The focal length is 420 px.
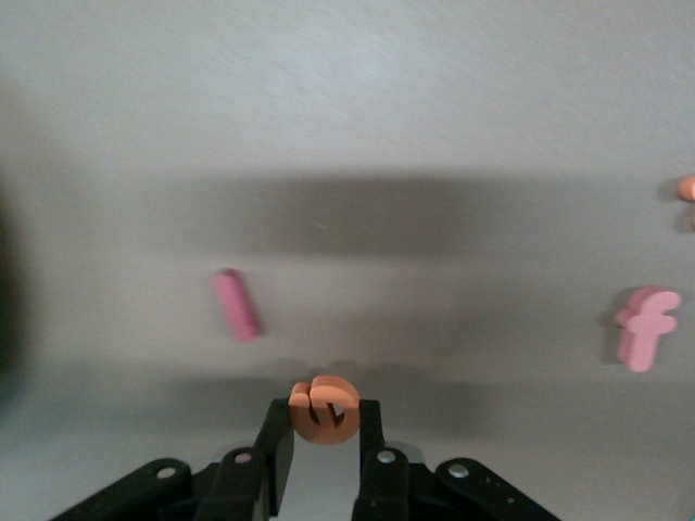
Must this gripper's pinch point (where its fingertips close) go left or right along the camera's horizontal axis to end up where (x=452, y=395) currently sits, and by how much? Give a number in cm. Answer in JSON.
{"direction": "right", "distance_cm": 5.2}

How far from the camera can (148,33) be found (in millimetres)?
137

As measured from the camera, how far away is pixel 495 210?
0.150 m

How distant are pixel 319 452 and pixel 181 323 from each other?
0.264 feet

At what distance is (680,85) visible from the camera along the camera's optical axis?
13.6 centimetres

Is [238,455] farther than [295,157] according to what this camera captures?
No

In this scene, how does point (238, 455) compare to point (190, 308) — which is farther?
point (190, 308)

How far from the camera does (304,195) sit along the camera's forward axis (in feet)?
0.494

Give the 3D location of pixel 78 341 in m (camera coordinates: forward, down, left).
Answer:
(0.170, 0.031, 0.111)

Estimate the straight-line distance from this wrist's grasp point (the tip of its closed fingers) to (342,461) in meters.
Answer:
0.032

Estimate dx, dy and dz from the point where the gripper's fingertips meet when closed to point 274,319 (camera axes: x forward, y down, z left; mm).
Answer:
(1, -41, 20)

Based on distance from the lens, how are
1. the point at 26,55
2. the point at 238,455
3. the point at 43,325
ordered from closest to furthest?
the point at 238,455 → the point at 26,55 → the point at 43,325

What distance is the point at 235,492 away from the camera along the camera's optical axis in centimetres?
9.7

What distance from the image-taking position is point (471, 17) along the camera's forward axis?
0.132 meters

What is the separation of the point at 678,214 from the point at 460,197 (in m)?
0.078

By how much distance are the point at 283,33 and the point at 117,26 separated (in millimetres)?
55

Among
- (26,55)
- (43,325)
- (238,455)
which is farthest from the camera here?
(43,325)

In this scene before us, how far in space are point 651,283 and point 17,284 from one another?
243 millimetres

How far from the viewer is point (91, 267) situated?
0.160 m

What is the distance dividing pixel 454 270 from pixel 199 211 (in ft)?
0.317

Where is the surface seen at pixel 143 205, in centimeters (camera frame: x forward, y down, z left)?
(15.3, -2.2, 7.6)

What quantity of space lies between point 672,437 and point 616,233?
0.096 m

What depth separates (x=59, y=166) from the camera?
0.150 meters

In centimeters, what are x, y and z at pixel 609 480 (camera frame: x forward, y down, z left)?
(18.2, 9.4, -11.3)

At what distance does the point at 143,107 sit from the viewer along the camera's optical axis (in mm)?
143

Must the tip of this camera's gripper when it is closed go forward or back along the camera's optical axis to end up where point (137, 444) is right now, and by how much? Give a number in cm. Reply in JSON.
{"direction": "forward", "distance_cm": 2.0}

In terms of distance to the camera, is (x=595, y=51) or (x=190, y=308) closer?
(x=595, y=51)
